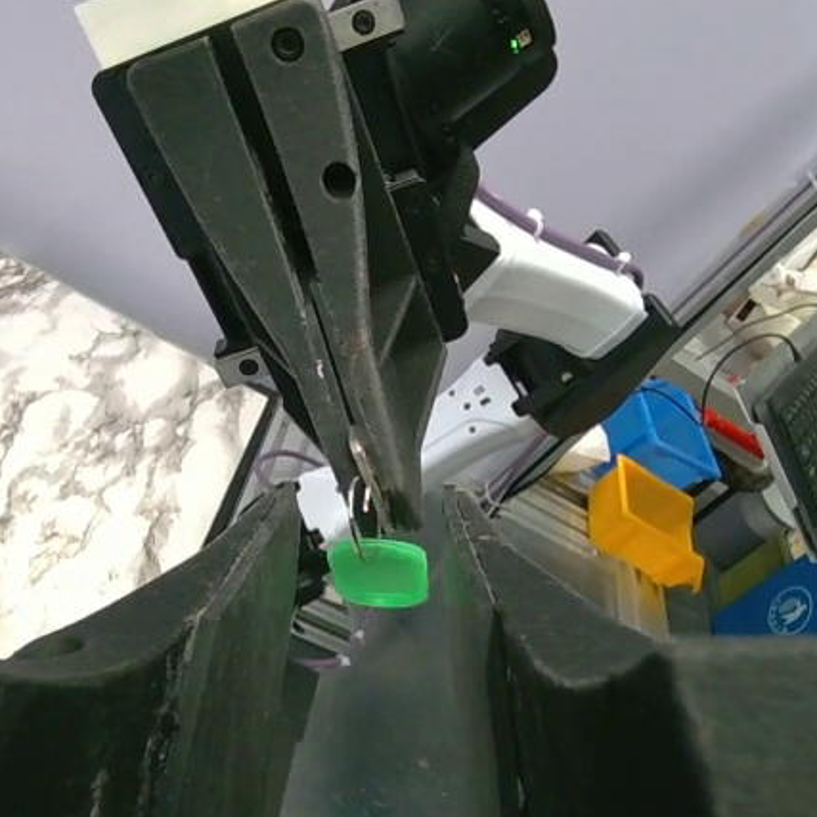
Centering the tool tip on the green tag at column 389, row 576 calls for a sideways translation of 4 millimeters to the right.
